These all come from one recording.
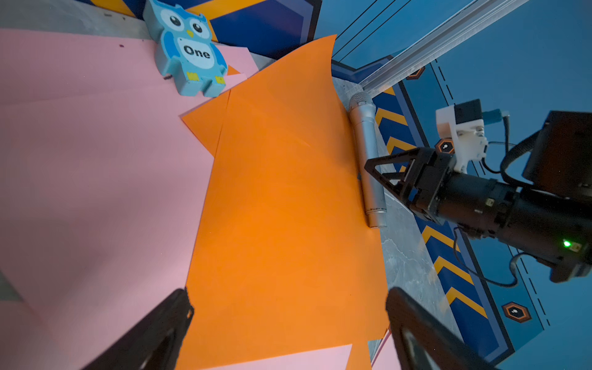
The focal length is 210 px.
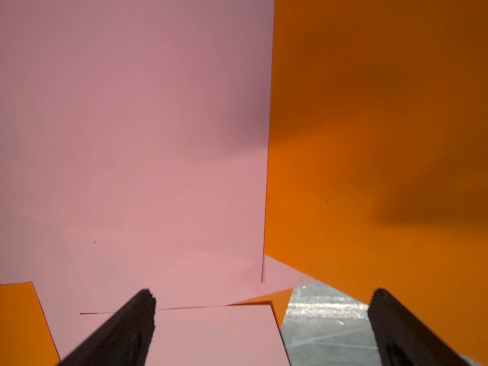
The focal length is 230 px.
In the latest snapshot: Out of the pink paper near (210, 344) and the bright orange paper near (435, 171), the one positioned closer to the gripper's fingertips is the bright orange paper.
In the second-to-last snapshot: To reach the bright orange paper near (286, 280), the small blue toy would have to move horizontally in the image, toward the right.
